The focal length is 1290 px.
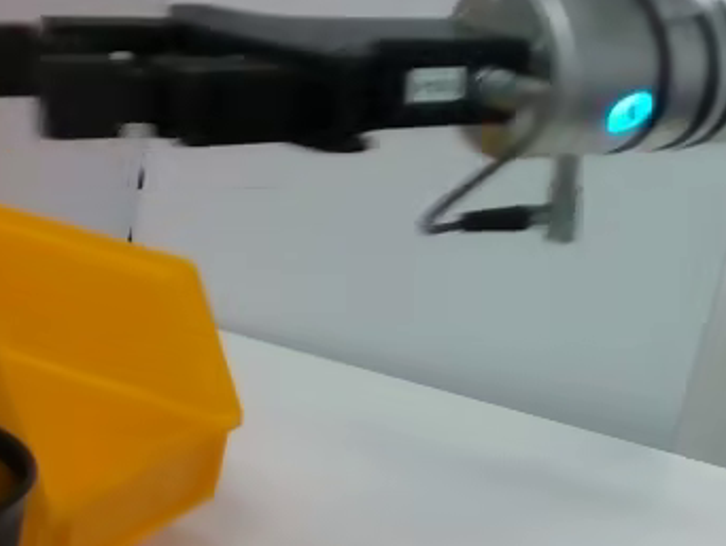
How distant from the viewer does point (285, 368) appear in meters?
0.83

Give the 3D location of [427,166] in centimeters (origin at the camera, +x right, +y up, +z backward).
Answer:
(4.2, 7.0, -84.8)

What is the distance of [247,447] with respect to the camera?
685 millimetres

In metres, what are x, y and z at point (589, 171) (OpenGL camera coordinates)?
(0.145, 0.066, -0.825)

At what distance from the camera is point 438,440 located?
0.75 metres

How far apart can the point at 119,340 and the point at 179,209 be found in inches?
13.63

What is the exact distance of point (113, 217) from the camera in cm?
87.7

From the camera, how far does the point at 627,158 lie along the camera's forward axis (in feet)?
2.68

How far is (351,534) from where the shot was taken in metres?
0.60

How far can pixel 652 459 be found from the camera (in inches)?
31.08

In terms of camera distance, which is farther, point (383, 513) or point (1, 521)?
point (383, 513)

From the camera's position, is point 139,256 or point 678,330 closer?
point 139,256

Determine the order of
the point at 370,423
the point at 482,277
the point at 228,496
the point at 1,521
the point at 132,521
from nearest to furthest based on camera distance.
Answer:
the point at 1,521 → the point at 132,521 → the point at 228,496 → the point at 370,423 → the point at 482,277

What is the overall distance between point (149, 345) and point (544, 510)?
241 mm

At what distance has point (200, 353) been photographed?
547mm

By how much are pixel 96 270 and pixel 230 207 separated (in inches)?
13.15

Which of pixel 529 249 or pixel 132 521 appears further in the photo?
pixel 529 249

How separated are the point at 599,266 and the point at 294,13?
25.9cm

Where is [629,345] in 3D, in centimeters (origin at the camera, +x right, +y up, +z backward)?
(17.5, -4.8, -84.0)

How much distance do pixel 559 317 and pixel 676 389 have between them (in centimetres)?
9.1

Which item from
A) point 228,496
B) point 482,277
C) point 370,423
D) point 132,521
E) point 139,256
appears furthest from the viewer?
point 482,277

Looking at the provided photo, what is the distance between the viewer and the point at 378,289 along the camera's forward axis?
0.87 m

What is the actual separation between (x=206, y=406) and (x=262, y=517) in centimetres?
8.0
